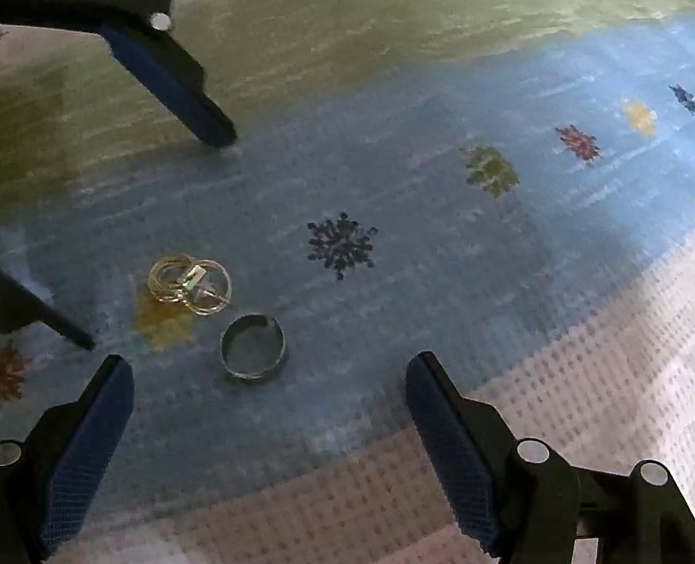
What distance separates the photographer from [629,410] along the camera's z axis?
0.404 feet

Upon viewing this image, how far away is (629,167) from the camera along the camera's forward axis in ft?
0.54

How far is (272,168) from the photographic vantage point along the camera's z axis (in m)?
0.15

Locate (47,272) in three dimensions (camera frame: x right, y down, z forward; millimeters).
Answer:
(-96, -2, 123)

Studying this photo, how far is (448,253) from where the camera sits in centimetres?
13.9

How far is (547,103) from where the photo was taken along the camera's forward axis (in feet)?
0.56

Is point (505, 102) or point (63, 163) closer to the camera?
point (63, 163)

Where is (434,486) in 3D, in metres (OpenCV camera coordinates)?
(0.025, 0.055, 0.113)

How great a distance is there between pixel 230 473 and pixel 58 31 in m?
0.21

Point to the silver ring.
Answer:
(254, 347)

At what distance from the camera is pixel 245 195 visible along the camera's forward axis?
141 millimetres

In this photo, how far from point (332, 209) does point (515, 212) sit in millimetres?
63

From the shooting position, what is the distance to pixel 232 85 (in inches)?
6.22

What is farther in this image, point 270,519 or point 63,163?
point 63,163

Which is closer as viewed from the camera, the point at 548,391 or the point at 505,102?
the point at 548,391

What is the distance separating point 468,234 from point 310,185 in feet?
0.18

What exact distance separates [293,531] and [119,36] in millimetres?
151

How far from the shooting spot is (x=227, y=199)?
0.14m
